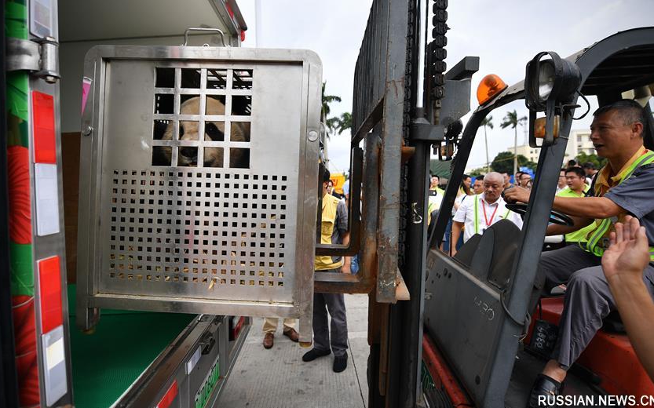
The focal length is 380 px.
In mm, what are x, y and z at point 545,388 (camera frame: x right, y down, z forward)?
(1033, 874, 1779)

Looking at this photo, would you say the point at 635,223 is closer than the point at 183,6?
Yes

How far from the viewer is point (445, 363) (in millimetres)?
2196

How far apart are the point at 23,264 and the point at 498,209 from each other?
5009mm

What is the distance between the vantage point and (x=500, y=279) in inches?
80.3

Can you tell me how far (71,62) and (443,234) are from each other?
3.58 metres

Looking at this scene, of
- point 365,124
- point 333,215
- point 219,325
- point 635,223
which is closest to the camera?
point 635,223

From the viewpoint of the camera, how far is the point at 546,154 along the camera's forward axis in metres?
1.73

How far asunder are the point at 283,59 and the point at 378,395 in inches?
88.6

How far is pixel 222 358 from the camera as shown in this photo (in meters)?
2.77

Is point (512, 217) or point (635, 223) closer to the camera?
point (635, 223)

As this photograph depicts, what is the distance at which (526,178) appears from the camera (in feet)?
22.4

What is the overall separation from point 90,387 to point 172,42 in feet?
9.09

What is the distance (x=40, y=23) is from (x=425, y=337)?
2.47 meters

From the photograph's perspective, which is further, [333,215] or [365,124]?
[333,215]

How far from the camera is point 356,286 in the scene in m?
1.70

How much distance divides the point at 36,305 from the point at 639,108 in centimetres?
274

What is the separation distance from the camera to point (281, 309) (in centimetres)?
149

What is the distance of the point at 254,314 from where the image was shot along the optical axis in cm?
147

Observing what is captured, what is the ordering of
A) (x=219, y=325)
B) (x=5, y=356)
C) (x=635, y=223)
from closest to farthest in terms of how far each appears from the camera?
(x=5, y=356)
(x=635, y=223)
(x=219, y=325)

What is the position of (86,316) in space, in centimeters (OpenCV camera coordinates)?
(-98, 46, 155)

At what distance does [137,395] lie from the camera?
1577 mm

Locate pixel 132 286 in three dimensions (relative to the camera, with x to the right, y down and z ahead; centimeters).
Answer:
(-78, 33, 153)
